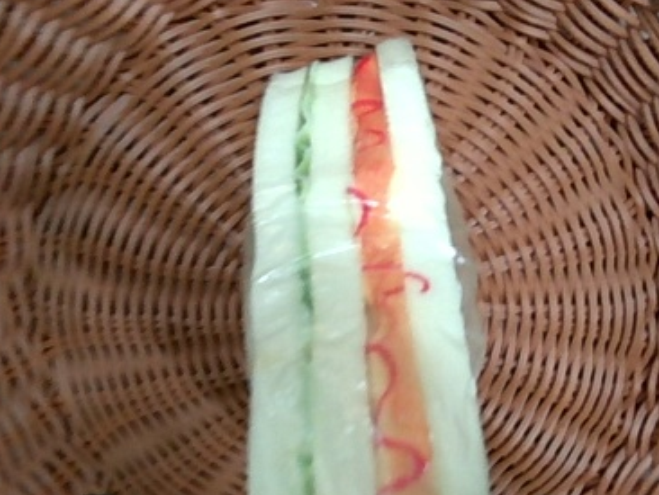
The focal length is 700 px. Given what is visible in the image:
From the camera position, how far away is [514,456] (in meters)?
0.24

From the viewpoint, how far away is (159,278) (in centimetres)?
24.5

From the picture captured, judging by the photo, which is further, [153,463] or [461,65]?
[153,463]

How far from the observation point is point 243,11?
0.760ft

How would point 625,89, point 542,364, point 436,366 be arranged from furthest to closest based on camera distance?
1. point 542,364
2. point 625,89
3. point 436,366

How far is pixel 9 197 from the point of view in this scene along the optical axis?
0.23m

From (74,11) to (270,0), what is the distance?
0.06m

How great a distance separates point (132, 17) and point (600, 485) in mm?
223

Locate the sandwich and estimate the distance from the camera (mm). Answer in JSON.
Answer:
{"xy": [364, 332], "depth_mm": 152}

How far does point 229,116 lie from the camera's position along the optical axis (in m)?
0.24

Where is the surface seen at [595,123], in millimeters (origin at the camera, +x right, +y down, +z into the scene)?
(90, -42, 232)

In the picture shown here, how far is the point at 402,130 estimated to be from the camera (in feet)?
0.60

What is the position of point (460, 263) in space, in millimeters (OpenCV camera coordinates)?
(32, 4, 167)

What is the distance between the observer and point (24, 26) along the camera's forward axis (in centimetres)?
20.9

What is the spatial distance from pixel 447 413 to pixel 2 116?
164 mm

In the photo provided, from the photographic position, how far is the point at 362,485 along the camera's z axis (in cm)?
13.5

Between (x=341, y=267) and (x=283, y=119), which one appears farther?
(x=283, y=119)

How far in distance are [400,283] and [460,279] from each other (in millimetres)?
15
